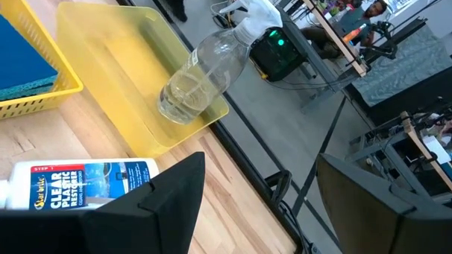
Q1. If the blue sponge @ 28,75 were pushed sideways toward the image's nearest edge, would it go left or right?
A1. Left.

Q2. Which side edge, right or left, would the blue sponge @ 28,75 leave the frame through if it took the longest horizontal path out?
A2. Right.

